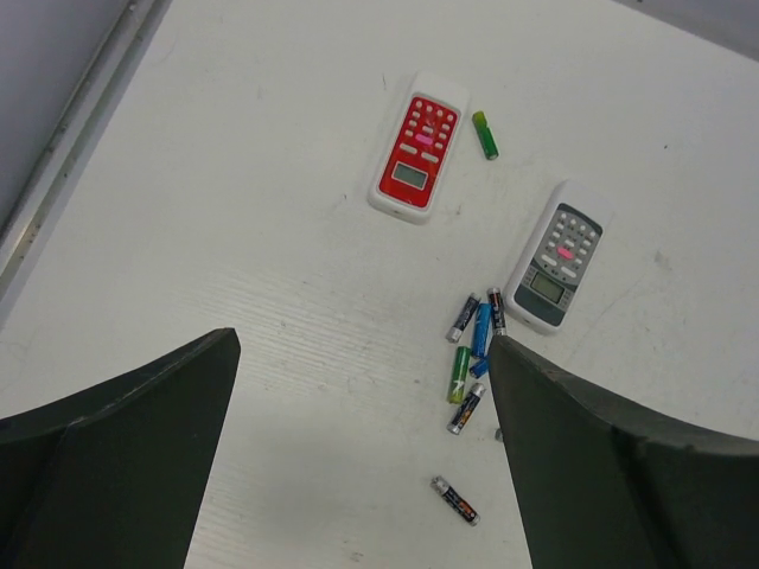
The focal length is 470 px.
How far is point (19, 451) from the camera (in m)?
0.061
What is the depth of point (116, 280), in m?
0.339
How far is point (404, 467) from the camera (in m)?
0.344
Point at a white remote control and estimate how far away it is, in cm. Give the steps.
Location: (549, 273)
Opposite edges: (528, 243), (586, 271)
Apparent size = √((586 - 528)² + (271 - 243)²) = 64 px
True size ≈ 5.3 cm
Distance from the camera = focal length · true size / apparent size = 470 · 5.3 / 64 = 38.9 cm
